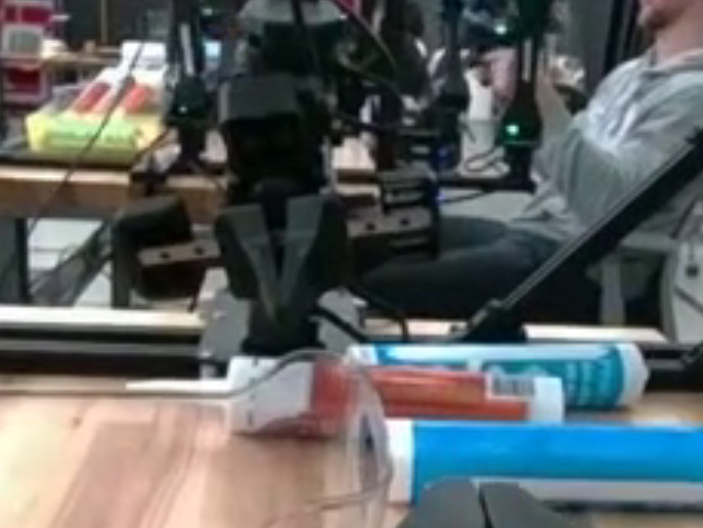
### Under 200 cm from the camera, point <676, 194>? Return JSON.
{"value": true}

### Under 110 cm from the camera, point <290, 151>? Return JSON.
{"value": true}

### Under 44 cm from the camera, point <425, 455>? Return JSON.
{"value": false}

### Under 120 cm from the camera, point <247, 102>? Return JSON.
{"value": true}

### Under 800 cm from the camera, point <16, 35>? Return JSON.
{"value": true}

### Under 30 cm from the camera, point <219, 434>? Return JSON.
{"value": false}

